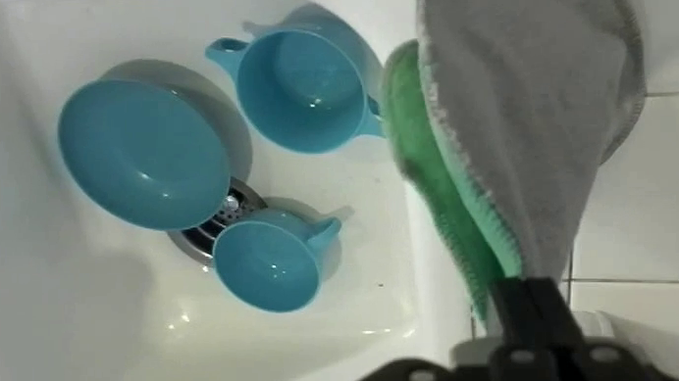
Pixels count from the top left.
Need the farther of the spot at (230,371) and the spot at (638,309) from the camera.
The spot at (230,371).
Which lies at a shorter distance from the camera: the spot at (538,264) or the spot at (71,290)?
The spot at (538,264).
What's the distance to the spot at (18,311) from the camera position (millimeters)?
576mm.
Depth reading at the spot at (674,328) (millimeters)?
399mm.
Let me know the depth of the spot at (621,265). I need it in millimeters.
387mm.
